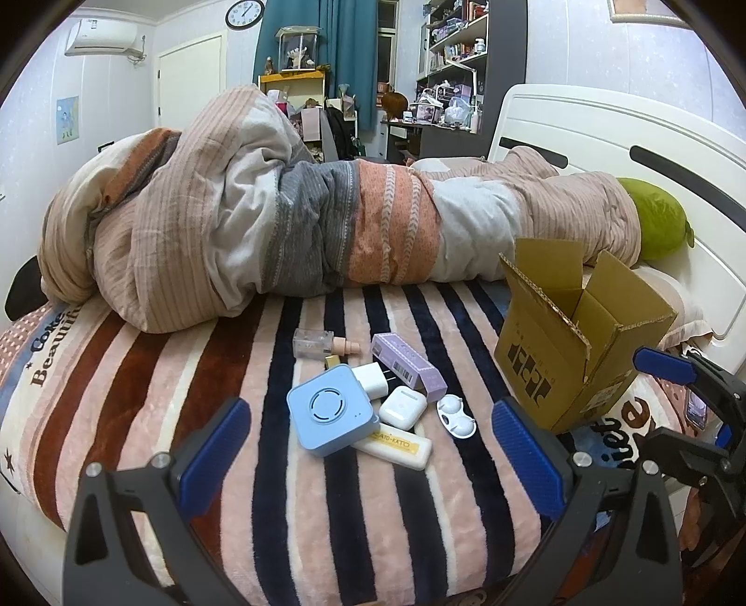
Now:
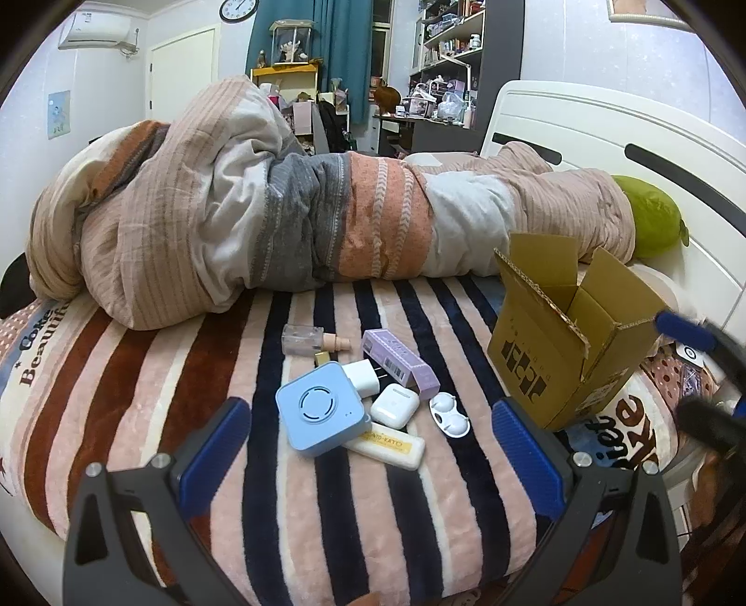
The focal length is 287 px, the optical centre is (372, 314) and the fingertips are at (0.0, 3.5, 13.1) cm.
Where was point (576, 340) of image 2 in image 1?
[578, 341]
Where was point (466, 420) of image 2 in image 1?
[473, 422]
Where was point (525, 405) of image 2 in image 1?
[527, 407]
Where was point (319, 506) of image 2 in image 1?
[328, 505]
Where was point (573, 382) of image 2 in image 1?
[577, 385]
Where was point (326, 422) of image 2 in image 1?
[336, 422]
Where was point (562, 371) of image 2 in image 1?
[566, 373]
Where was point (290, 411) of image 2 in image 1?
[300, 412]
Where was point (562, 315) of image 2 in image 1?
[564, 318]
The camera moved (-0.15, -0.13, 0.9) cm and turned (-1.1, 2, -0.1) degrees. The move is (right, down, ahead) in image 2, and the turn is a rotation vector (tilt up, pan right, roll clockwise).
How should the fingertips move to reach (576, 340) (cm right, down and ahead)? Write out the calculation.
Same point in image 1: (578, 341)
Lens distortion: too large to triangulate
Depth ≈ 18.3 cm
Right of the camera ≈ 16.1 cm
Down from the camera ≈ 2.0 cm
From the fingertips = (right, down, depth) - fingertips = (16.1, 2.0, 18.3) - (0.0, 3.5, 13.1) = (16.1, -1.5, 5.2) cm
Between the fingers? no
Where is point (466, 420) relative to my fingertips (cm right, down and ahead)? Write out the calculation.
Same point in image 1: (473, 422)
Lens distortion: small
Without the rotation = (473, 422) rotated by (1.1, -2, 0.1) degrees = (461, 415)
Parallax in x = 461 - 466 = -5 px, too small to triangulate
Depth ≈ 28.8 cm
Right of the camera ≈ 10.4 cm
Down from the camera ≈ 11.7 cm
From the fingertips = (right, down, depth) - fingertips = (10.4, 11.7, 28.8) - (0.0, 3.5, 13.1) = (10.4, 8.2, 15.7) cm
Between the fingers? no
